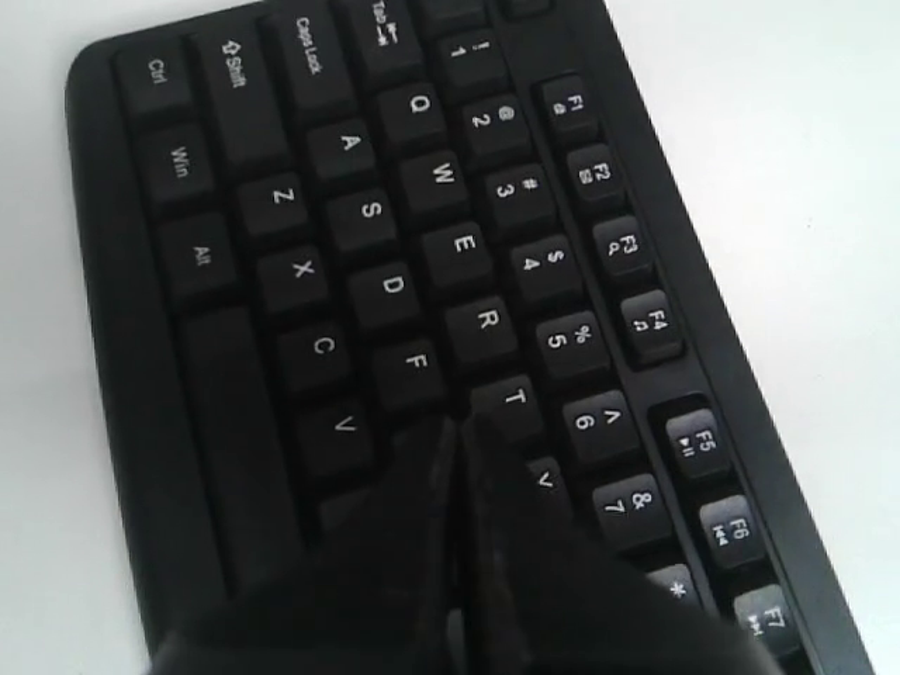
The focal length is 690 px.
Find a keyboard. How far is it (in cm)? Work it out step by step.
Position in the image: (367, 217)
Edges: (105, 400), (728, 315)
Span in pixels = sqrt((728 - 105)^2 + (400 - 315)^2) = 629 px
Real span: about 14.6 cm
Depth = focal length * real span / span in pixels = 690 * 14.6 / 629 = 16.0 cm
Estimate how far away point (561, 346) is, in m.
0.158
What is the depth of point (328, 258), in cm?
16.4
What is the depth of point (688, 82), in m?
0.197
